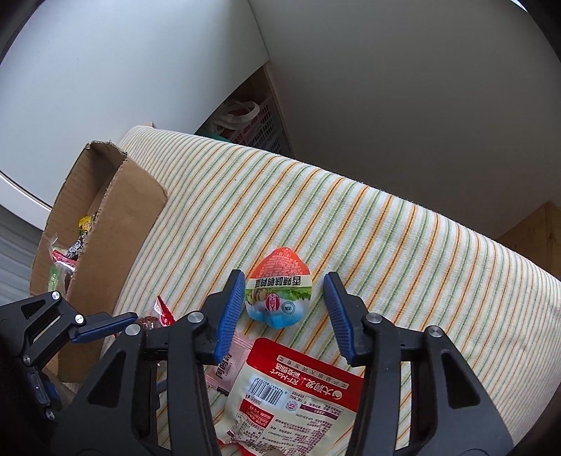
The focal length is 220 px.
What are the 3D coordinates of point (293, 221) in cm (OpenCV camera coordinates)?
(0.8, 0.0, 14.1)

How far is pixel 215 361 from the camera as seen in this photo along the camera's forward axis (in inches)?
2.47

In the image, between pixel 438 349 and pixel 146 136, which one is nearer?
pixel 438 349

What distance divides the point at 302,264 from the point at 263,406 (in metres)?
0.090

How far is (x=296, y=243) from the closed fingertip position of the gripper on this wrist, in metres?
0.025

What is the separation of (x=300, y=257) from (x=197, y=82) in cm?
44.0

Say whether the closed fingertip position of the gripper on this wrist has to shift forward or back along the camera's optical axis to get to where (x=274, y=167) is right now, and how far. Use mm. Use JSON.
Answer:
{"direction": "forward", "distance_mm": 32}

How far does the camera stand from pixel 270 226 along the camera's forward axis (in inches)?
5.64

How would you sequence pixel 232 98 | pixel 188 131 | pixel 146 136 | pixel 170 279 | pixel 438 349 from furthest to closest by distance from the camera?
pixel 232 98
pixel 188 131
pixel 146 136
pixel 170 279
pixel 438 349

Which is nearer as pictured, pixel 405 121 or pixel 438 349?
pixel 438 349

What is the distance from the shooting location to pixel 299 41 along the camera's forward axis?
40.0cm

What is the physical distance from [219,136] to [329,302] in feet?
1.967

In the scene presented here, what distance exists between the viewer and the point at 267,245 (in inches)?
5.46

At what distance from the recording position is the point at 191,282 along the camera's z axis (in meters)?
0.142

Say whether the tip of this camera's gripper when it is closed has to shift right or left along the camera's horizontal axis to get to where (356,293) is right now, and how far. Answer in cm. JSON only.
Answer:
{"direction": "right", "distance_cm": 4.2}

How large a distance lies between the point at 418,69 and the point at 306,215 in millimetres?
460

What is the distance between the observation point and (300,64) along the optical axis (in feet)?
1.552

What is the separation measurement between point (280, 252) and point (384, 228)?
0.066m

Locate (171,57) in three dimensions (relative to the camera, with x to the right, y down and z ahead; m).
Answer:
(-0.210, -0.313, 0.282)

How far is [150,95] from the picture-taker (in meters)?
0.294

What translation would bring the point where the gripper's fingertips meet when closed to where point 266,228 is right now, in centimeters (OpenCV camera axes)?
(-1.1, -3.2, 1.4)

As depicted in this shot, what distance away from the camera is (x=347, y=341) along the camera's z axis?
7.0 centimetres

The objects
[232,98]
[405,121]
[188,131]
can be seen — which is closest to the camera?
[188,131]

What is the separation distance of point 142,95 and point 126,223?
29.4 centimetres

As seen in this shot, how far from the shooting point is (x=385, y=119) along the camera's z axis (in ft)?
1.626

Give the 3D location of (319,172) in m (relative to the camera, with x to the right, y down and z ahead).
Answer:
(0.027, -0.036, 0.153)
